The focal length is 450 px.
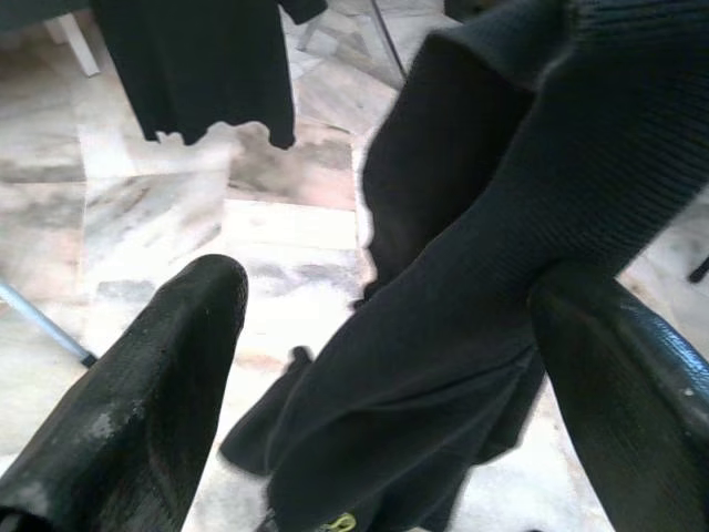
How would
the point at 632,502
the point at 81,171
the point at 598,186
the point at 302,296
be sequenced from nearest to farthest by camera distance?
the point at 632,502
the point at 598,186
the point at 302,296
the point at 81,171

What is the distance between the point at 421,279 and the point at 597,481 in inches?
2.08

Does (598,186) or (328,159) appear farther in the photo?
(328,159)

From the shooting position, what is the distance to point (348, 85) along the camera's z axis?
1183 millimetres

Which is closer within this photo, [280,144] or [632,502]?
[632,502]

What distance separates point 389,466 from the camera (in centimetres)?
15.5

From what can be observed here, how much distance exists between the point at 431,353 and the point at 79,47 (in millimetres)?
1404

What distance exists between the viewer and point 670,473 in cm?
5.8

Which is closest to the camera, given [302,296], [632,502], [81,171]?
[632,502]

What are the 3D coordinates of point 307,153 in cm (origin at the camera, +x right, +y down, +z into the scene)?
(-10.6, -28.1, 105.5)

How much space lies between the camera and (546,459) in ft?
2.319

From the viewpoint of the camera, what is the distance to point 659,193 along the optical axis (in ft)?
0.273

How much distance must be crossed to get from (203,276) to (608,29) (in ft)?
0.269

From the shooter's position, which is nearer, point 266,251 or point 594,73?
point 594,73

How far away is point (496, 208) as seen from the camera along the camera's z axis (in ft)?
0.308

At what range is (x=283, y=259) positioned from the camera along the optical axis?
89.9 cm

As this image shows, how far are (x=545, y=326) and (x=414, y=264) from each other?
35 millimetres

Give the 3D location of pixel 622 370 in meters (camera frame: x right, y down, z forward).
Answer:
(0.041, 0.015, 0.066)

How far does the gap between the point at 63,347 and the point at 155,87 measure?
512 mm

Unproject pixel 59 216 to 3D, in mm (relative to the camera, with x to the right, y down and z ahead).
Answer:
(-629, -119, 946)

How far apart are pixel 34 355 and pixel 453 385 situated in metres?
0.885

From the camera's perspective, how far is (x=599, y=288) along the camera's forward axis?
78 mm

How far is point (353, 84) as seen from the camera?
46.69 inches
